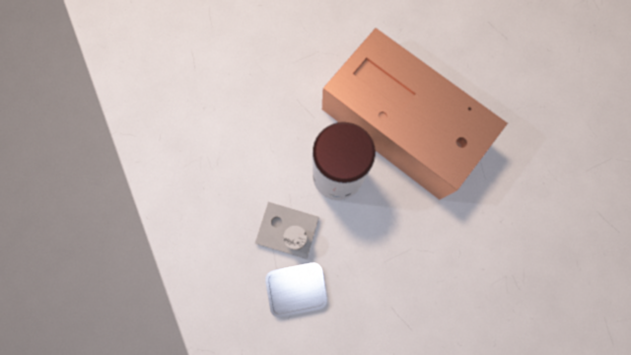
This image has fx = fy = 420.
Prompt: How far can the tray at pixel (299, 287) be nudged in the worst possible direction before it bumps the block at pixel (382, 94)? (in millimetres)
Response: 164

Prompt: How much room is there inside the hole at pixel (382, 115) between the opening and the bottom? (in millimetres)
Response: 4

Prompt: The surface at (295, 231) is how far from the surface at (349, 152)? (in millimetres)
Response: 124

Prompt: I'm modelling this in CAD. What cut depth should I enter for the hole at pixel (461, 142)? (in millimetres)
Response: 20

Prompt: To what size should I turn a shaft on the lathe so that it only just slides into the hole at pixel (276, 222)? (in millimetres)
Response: 14

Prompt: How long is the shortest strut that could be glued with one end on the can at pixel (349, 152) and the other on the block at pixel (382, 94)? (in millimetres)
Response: 25

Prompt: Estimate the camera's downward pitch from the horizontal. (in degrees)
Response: 78

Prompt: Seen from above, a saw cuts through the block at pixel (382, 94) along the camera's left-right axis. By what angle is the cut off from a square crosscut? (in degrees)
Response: 52

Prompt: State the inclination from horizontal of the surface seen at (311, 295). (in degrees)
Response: 0

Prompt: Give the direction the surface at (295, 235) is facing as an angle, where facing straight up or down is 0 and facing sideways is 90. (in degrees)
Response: 0

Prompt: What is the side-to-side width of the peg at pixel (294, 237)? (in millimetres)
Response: 27

